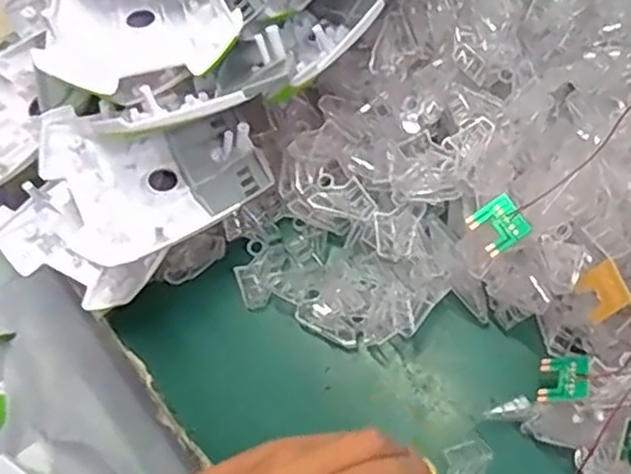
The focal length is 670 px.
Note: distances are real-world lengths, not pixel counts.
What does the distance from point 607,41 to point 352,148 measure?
0.542ft

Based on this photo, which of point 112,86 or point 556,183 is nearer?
point 556,183

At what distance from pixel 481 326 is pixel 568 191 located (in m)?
0.097

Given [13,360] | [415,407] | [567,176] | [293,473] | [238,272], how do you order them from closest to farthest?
[293,473], [567,176], [415,407], [238,272], [13,360]

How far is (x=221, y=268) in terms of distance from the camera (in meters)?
0.411

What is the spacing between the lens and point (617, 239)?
0.323 metres

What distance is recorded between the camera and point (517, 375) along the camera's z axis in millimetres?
366

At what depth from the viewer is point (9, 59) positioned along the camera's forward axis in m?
0.465

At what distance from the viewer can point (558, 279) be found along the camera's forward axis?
0.327 metres

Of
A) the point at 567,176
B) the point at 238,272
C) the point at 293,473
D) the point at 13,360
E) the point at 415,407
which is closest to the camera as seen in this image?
the point at 293,473

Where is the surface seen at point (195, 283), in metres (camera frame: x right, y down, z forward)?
(-0.068, 0.027, 0.412)

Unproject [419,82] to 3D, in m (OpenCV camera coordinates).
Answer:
(0.062, -0.092, 0.391)

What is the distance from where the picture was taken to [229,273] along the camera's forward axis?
0.411 metres

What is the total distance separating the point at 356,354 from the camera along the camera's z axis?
0.387 metres

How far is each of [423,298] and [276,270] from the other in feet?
0.305

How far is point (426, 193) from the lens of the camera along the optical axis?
1.234 feet

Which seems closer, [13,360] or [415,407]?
[415,407]

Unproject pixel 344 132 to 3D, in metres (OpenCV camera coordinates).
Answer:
(0.018, -0.063, 0.400)

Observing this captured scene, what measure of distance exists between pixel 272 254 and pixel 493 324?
137 millimetres

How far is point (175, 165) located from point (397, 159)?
0.130 metres

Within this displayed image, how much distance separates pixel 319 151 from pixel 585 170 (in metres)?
0.155

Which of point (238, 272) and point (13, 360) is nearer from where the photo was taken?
point (238, 272)

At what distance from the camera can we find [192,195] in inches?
15.81
